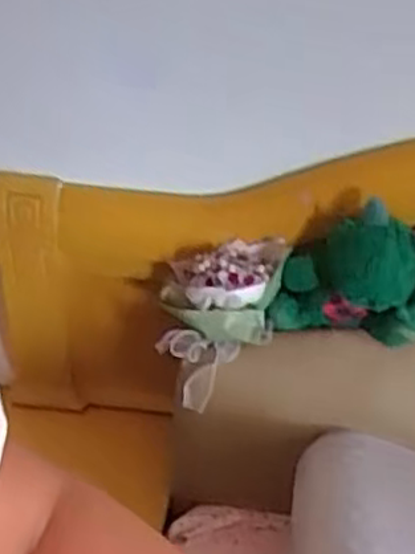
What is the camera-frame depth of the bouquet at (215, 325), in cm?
122.6
